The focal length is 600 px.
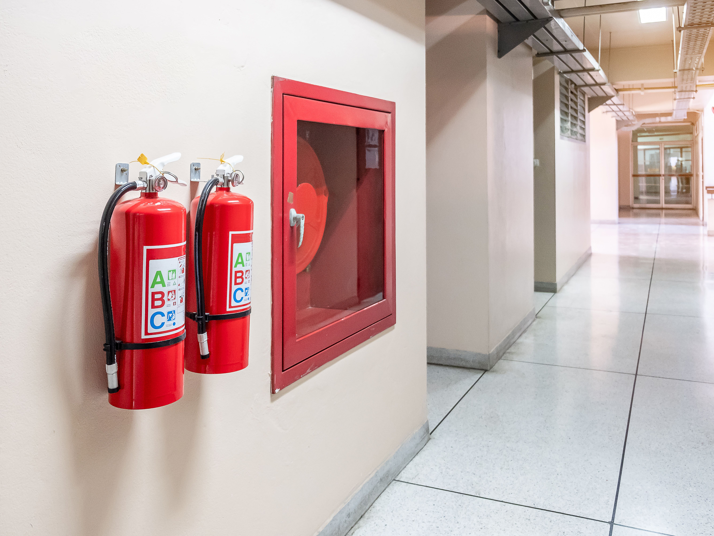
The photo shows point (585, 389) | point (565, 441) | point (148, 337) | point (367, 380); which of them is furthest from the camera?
point (585, 389)

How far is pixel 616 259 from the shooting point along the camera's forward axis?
9.03m

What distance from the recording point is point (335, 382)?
216 cm

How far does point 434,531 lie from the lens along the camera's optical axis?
225 centimetres

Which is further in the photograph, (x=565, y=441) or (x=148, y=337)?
(x=565, y=441)

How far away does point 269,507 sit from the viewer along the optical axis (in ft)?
5.96

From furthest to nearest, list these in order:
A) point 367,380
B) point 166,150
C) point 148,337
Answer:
point 367,380
point 166,150
point 148,337

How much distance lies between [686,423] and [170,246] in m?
3.04

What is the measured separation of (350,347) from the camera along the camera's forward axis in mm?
2215

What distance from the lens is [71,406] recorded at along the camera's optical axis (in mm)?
1195

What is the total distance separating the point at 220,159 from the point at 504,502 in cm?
179

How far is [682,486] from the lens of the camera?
253cm

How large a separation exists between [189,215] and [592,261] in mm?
8367

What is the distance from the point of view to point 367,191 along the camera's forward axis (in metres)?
2.37

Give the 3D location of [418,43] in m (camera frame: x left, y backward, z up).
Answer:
(-0.27, -2.69, 1.00)

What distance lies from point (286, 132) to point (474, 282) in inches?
102

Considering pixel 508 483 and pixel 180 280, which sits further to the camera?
pixel 508 483

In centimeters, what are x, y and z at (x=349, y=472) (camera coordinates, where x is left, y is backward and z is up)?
(3, -228, -77)

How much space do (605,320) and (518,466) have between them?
10.3 ft

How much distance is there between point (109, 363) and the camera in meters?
1.17

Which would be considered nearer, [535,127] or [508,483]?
[508,483]

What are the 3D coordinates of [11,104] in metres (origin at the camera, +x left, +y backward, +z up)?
(0.61, -1.06, 0.29)

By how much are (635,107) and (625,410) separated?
12169 mm
